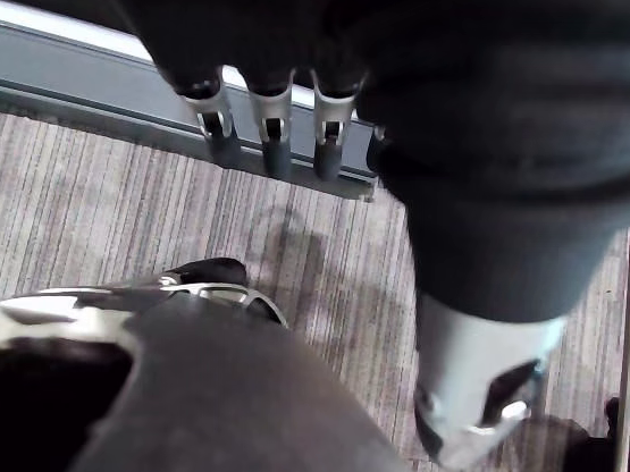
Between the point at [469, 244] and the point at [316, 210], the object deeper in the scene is the point at [316, 210].
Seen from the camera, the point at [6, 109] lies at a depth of 53.8 centimeters.
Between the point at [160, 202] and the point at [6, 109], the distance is 26.3 centimeters.
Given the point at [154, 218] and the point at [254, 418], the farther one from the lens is the point at [154, 218].
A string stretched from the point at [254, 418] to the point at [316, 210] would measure 52.6 centimeters.
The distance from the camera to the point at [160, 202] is 57.1 centimeters.
